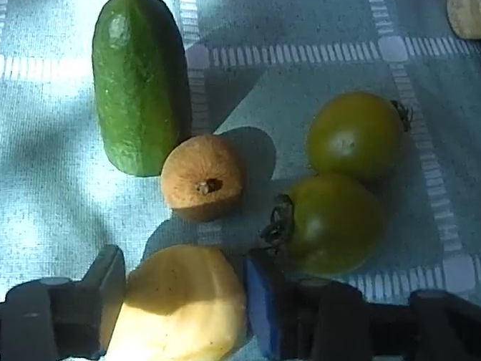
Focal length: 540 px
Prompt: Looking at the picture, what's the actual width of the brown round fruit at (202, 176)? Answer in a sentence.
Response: In reality, the brown round fruit at (202, 176) is 1.1 inches wide.

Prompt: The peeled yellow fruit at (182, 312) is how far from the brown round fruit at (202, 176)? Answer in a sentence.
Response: The estimated distance from the peeled yellow fruit at (182, 312) to the brown round fruit at (202, 176) is 2.0 inches.

